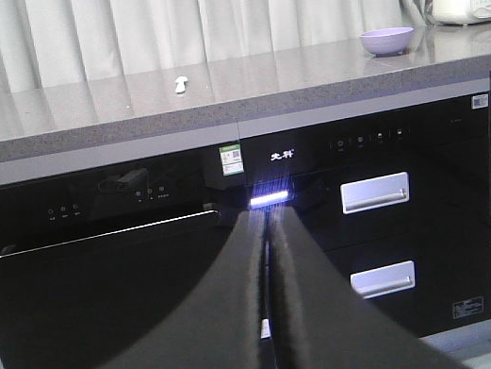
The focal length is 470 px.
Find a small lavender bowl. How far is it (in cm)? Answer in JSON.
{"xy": [390, 41], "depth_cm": 114.8}
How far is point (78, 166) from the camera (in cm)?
95.1
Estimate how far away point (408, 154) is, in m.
1.09
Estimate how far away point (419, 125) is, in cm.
107.3
